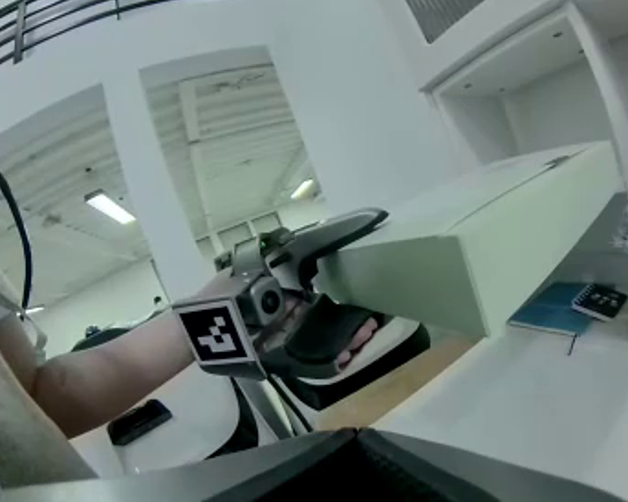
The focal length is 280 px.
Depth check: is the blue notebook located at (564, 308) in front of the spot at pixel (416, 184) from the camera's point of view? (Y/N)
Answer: Y
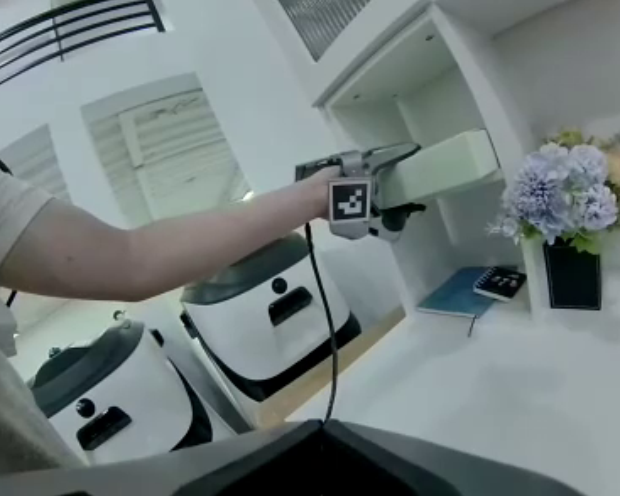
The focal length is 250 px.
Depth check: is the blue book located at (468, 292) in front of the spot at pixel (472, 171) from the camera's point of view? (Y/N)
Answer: N
